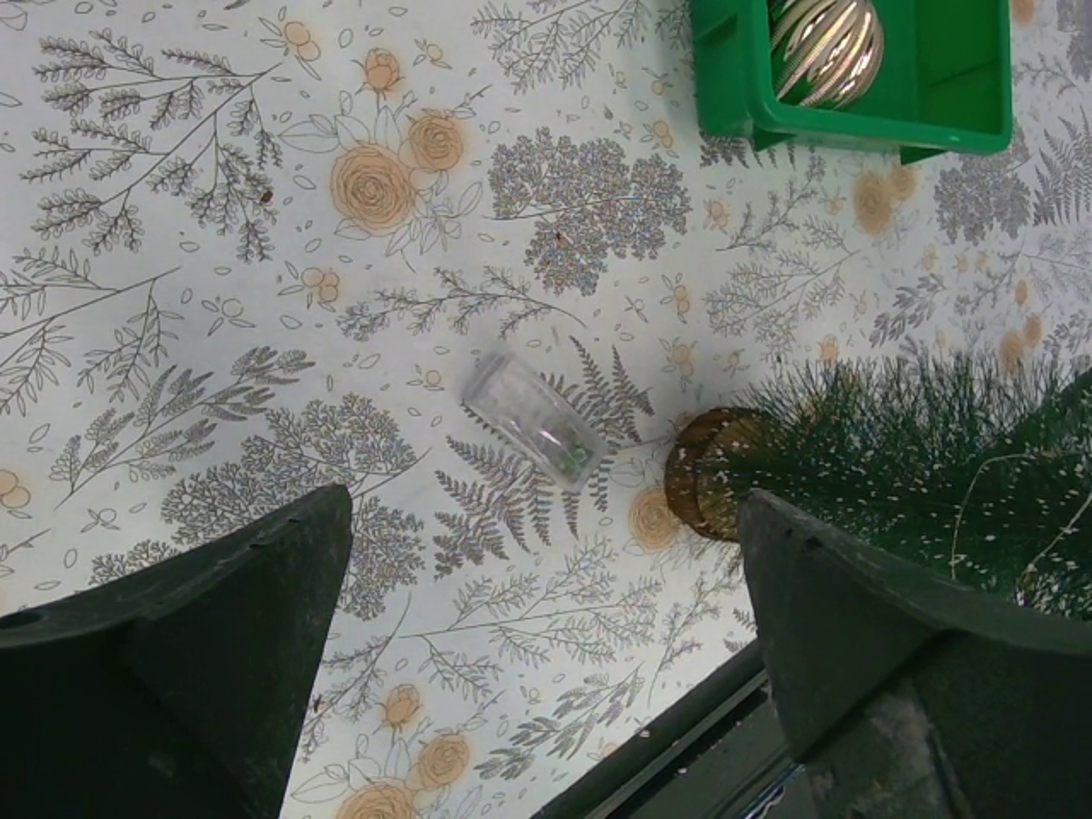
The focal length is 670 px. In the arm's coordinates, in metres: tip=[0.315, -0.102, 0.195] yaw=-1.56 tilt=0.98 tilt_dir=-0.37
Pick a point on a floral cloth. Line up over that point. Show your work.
Floral cloth: at (282, 212)
Going straight down, the gripper lands at: (355, 459)
Offset right in the image ~ -0.034 m
Offset up in the image ~ 0.109 m
Image right, in the arm's axes = (cos(yaw), sin(yaw)) = (cos(-1.56), sin(-1.56)) = (0.011, -1.000)
Image up, in the arm's axes = (-sin(yaw), cos(yaw)) = (1.000, 0.011)
Move = offset right * image right + offset up * image up = -0.034 * (0.011, -1.000) + 0.109 * (1.000, 0.011) = (0.109, 0.035) m
Goal = tip + move = (0.315, -0.102) + (0.109, 0.035) = (0.424, -0.067) m
Length of the move = sqrt(0.109**2 + 0.035**2) = 0.114 m
Lined up already (within 0.02 m)? 0.114 >= 0.02, so no
